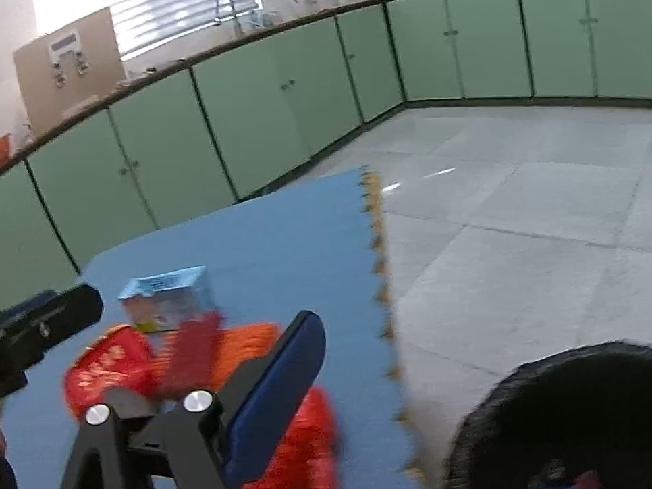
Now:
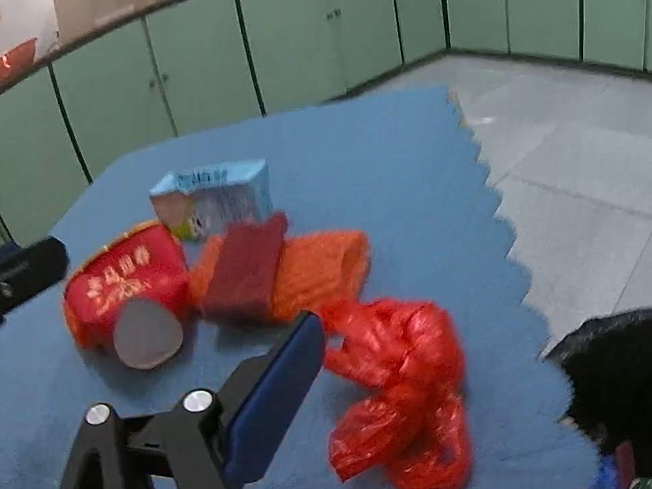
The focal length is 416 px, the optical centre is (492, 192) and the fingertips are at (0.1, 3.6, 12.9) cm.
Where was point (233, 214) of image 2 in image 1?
[187, 310]
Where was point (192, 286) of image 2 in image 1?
[156, 374]
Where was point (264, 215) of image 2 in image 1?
[205, 312]
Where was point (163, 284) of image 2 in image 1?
[135, 373]
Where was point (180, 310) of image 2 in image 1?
[148, 393]
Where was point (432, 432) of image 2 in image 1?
[306, 476]
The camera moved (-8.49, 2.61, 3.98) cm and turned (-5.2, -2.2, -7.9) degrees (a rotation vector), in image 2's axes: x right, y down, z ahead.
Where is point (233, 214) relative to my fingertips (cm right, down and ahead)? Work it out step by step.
Same point in image 1: (187, 310)
Lens distortion: too large to triangulate
Estimated depth: about 27.0 cm
Right of the camera: about -19.6 cm
Down from the camera: about 1.7 cm
From the fingertips = (right, down, depth) - fingertips = (-19.6, 1.7, 27.0) - (0.1, 3.6, 12.9) = (-19.7, -1.9, 14.1) cm
Is that point where the fingertips would close? no
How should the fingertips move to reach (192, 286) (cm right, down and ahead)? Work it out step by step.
Same point in image 1: (156, 374)
Lens distortion: too large to triangulate
Estimated depth: about 19.8 cm
Right of the camera: about -18.1 cm
Down from the camera: about 5.7 cm
From the fingertips = (right, down, depth) - fingertips = (-18.1, 5.7, 19.8) - (0.1, 3.6, 12.9) = (-18.2, 2.1, 6.9) cm
Is that point where the fingertips would close? no
